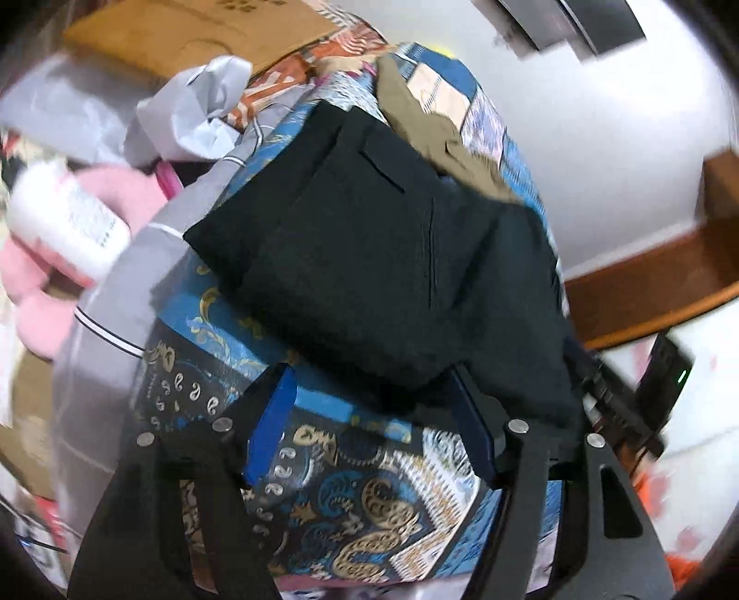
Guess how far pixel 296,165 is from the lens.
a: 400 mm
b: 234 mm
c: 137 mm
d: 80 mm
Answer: c: 137 mm
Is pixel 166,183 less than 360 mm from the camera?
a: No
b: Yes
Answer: b: Yes
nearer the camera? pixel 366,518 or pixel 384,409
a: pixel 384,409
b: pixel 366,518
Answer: b: pixel 366,518
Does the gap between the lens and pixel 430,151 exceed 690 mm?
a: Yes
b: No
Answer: b: No
